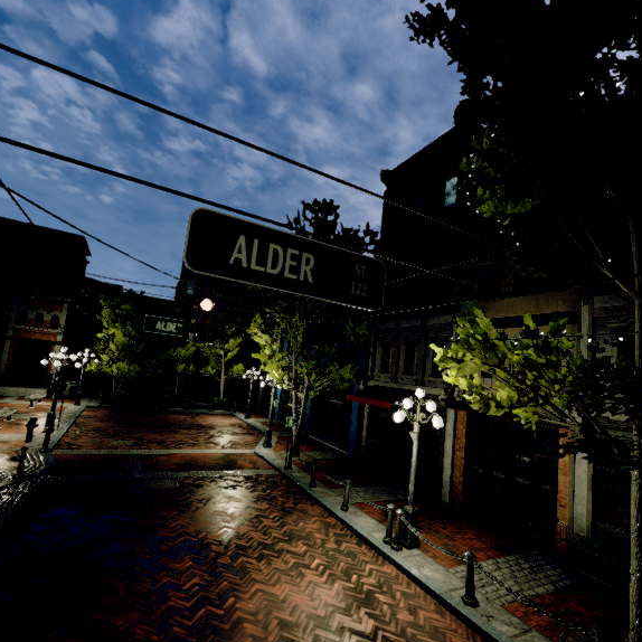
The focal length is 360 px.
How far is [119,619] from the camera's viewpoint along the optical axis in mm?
5163

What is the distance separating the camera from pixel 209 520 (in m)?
8.77

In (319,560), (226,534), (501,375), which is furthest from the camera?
(226,534)

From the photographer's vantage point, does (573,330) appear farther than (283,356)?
No

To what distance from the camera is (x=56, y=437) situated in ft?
47.0

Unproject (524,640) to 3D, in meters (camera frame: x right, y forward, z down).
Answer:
(3.19, 5.53, 5.02)

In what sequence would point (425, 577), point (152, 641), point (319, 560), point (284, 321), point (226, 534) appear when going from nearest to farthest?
point (152, 641), point (425, 577), point (319, 560), point (226, 534), point (284, 321)

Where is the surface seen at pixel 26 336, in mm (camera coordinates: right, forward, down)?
(-22018, 26410, 1086)

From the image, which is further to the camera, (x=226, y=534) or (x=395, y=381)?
(x=395, y=381)

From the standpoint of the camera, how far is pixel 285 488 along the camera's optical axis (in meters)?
11.8

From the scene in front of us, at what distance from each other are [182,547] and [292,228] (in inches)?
298

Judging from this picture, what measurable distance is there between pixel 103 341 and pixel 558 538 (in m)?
25.3

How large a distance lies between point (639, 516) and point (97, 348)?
2814 centimetres

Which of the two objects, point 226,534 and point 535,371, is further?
point 226,534

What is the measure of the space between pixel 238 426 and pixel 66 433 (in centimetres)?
929

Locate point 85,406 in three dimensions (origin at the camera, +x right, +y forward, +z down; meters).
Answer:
(-15.21, 22.74, 5.48)

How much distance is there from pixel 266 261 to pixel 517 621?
7444 mm

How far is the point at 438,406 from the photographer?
13.2m

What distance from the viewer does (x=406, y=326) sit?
1567 centimetres

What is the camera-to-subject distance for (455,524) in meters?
10.1

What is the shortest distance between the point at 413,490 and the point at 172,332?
772 centimetres

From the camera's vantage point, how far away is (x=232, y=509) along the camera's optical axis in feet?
31.5

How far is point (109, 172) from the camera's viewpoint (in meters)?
2.33
